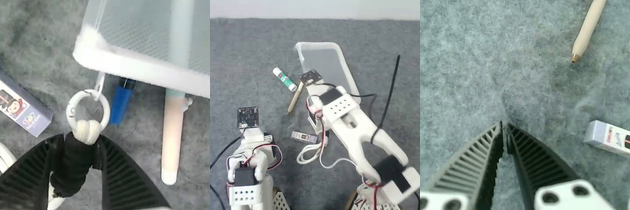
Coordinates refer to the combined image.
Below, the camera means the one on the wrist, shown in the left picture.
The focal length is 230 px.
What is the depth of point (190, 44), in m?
0.140
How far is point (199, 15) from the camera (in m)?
0.134
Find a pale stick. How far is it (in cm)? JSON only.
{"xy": [172, 145], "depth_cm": 16.3}
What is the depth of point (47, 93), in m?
0.156
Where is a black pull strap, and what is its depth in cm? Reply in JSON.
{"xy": [72, 168], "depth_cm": 12.6}
